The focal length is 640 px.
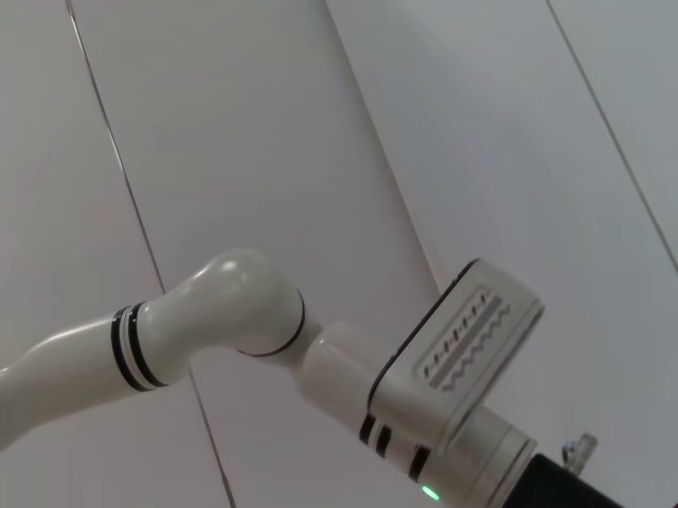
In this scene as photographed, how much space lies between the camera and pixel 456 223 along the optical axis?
2.765ft

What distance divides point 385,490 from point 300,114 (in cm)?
55.4

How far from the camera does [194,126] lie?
0.914 m

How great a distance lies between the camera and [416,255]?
3.153 feet

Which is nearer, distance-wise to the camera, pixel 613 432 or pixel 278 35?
pixel 613 432

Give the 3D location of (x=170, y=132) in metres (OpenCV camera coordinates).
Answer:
(-0.247, -0.172, 0.903)

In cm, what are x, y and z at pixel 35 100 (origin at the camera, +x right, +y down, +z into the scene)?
(-41.6, -20.9, 86.8)

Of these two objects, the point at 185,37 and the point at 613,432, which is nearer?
the point at 613,432

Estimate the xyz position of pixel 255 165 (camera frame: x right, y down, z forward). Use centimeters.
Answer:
(-13.0, -13.0, 92.6)

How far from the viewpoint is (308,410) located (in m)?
0.881

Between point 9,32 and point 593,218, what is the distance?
793mm

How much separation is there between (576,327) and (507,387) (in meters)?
0.155

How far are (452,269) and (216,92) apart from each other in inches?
16.69

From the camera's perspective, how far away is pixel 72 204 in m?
0.849

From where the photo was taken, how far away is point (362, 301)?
0.926 m

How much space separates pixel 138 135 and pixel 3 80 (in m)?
0.185

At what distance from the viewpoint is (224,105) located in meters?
0.932

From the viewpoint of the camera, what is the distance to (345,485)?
0.875 m

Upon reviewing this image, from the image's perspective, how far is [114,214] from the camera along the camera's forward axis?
861 mm

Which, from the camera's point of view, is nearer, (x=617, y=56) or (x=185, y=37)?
(x=617, y=56)

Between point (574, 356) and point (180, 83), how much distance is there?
2.104ft
